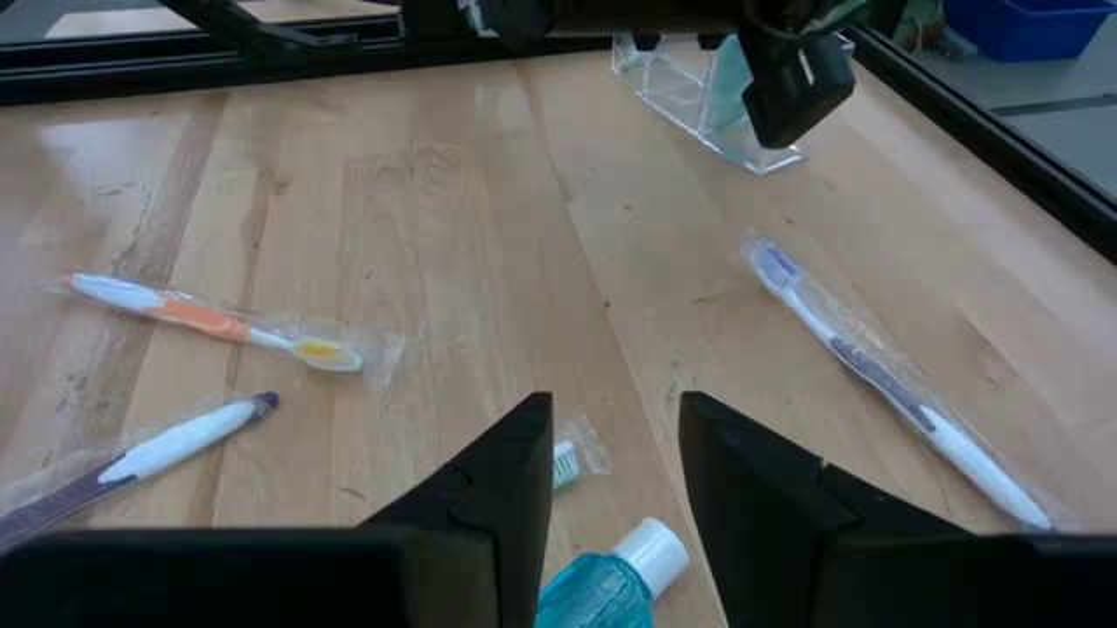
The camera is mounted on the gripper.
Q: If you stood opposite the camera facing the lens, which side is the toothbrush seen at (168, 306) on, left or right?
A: right
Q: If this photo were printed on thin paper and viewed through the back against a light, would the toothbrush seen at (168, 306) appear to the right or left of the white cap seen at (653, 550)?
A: right
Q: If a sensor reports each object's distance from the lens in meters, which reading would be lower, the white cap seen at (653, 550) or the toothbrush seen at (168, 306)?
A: the white cap
